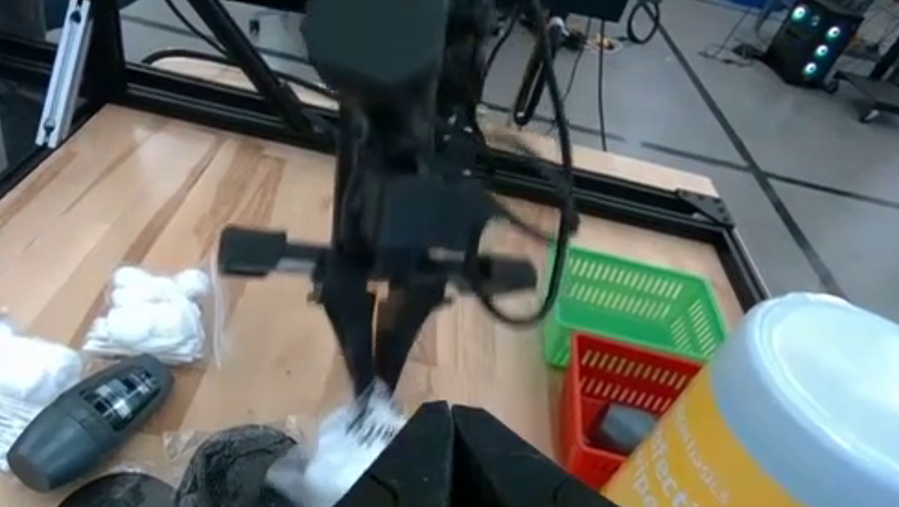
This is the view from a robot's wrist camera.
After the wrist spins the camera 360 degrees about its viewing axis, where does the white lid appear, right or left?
right
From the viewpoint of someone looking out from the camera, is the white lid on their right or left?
right
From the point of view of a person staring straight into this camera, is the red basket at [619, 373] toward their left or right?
left
